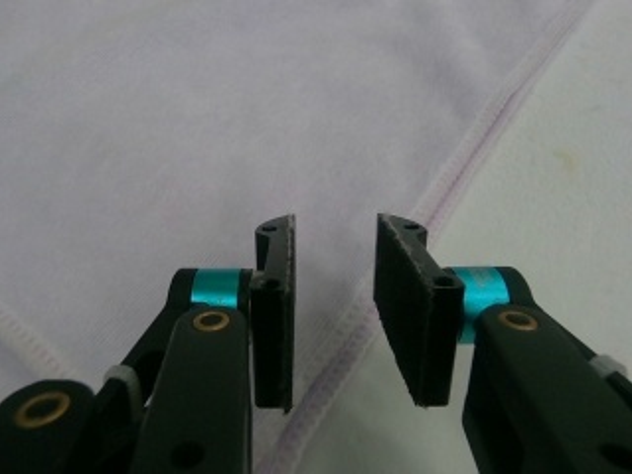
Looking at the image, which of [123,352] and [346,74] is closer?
[123,352]

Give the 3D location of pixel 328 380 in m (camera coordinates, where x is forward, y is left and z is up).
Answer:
(0.117, -0.003, -0.039)

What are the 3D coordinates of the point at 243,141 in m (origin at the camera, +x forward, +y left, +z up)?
(0.165, 0.028, 0.037)

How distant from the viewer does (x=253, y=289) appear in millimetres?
74

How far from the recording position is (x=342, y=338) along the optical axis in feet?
0.404

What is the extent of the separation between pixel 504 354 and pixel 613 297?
0.304ft

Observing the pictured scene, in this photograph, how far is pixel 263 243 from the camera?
3.63 inches

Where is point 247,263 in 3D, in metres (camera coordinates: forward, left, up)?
(0.136, 0.022, -0.008)

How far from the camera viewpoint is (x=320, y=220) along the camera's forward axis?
145 mm

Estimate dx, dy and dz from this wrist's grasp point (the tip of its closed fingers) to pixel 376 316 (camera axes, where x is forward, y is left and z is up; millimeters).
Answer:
(14, -15, -17)

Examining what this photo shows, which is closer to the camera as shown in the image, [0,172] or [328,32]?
[0,172]

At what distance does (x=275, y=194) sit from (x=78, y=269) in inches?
2.74

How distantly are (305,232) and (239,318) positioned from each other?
0.250 ft

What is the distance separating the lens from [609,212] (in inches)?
5.83

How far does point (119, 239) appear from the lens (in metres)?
0.140

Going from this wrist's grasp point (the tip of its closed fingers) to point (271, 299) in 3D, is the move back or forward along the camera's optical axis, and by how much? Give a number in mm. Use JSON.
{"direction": "back", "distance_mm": 40}

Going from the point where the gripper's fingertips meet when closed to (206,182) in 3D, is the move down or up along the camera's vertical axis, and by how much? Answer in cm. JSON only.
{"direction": "up", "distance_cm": 2.6}

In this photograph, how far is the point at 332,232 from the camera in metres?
0.143

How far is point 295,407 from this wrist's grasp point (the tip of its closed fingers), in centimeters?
4.0

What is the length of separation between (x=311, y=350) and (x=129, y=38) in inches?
6.86

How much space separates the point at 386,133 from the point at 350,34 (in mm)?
65

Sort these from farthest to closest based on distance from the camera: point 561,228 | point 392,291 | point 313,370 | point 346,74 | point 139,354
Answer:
point 346,74
point 561,228
point 313,370
point 392,291
point 139,354

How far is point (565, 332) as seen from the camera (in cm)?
7.2

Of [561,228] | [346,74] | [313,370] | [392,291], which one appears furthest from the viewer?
[346,74]

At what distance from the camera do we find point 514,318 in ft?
0.235

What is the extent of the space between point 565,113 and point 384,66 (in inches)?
2.94
